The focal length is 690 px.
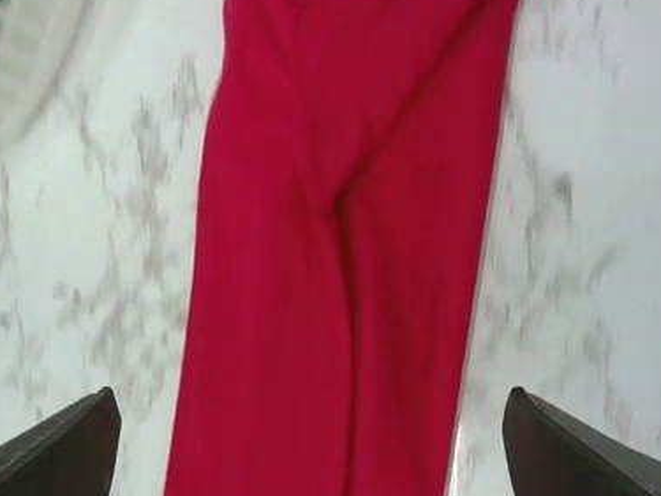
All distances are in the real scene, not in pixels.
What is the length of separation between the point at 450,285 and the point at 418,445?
0.083m

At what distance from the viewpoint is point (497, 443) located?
0.326m

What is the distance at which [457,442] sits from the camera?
335 millimetres

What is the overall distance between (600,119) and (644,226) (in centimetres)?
5.9

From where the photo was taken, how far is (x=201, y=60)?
48.5cm

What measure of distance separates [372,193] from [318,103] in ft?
0.222

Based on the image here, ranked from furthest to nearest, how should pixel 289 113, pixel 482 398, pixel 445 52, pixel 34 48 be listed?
pixel 34 48
pixel 289 113
pixel 445 52
pixel 482 398

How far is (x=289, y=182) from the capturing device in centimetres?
41.0

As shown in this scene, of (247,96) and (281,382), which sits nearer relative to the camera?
(281,382)

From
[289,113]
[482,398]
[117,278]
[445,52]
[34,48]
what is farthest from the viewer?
[34,48]

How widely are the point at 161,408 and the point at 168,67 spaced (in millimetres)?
240

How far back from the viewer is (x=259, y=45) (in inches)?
17.68

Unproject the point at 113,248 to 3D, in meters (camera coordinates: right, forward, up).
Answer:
(-0.153, 0.486, 0.000)

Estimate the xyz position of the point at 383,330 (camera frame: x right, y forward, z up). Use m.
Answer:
(0.028, 0.366, -0.045)

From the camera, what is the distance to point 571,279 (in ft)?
1.080

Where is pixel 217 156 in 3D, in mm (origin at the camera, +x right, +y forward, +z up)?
(-71, 437, 57)

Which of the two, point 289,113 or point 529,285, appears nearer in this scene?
point 529,285

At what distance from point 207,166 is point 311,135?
0.073 meters

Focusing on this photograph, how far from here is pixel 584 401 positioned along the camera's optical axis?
313 mm

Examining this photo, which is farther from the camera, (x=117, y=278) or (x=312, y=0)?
(x=117, y=278)

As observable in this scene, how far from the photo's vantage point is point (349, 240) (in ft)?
1.280

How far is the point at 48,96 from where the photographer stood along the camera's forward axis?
56.2cm

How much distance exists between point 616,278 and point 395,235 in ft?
0.373
